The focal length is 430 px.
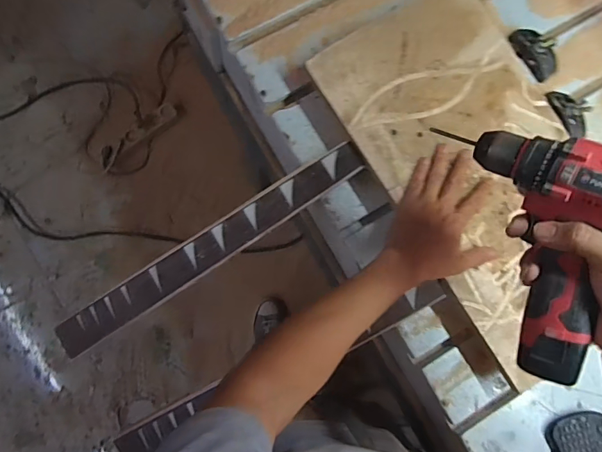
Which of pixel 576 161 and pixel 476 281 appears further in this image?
pixel 476 281

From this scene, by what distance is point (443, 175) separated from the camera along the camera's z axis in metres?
0.56

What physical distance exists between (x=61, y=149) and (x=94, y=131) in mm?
117

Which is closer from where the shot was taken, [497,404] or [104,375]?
[497,404]

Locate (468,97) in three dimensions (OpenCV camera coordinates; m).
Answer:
(0.227, -0.174, 0.585)

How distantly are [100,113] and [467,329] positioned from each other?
126.5 centimetres

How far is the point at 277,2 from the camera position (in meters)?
0.63

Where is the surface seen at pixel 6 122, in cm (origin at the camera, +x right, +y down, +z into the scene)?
(-89.9, -31.7, 132.6)

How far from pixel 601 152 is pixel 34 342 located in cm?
142.7

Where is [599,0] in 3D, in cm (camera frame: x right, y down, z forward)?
(45.8, -34.6, 66.6)

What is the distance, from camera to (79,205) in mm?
1354

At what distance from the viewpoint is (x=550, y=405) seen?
604 millimetres

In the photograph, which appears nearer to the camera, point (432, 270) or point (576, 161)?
point (576, 161)

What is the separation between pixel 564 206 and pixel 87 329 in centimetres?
61.2

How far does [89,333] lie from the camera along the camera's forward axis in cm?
62.5

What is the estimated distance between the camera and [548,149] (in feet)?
1.19

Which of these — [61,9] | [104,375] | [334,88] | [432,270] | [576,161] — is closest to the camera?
[576,161]

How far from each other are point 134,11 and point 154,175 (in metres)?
0.54

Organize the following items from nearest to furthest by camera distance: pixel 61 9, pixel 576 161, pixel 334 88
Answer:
pixel 576 161, pixel 334 88, pixel 61 9

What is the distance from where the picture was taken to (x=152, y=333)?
1.33 m

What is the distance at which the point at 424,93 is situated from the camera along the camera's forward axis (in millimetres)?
583

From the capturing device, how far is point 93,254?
52.22 inches

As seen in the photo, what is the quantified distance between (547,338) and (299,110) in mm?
419
